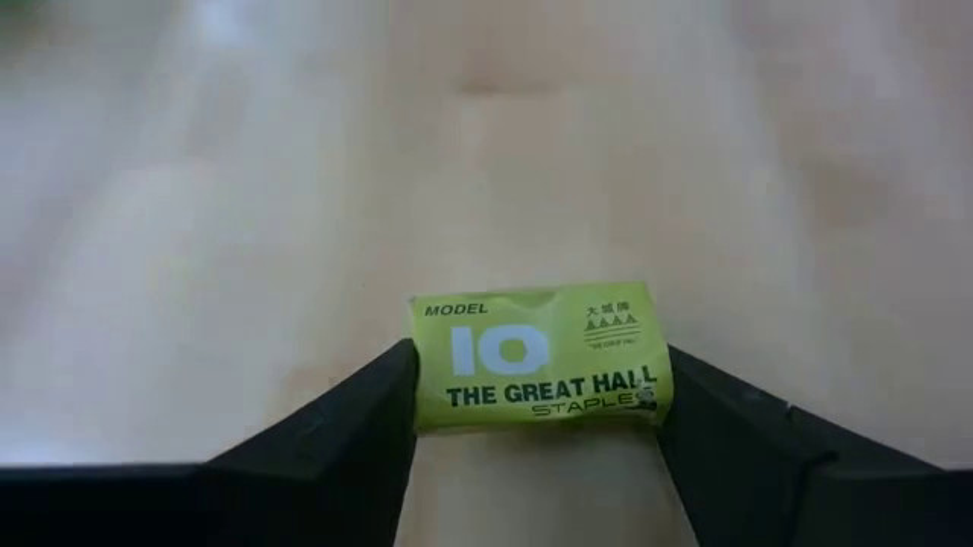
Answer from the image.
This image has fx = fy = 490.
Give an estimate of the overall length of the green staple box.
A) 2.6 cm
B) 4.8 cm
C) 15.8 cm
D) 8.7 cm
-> B) 4.8 cm
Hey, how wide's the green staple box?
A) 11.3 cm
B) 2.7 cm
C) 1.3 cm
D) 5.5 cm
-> B) 2.7 cm
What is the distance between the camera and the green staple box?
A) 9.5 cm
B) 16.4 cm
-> A) 9.5 cm
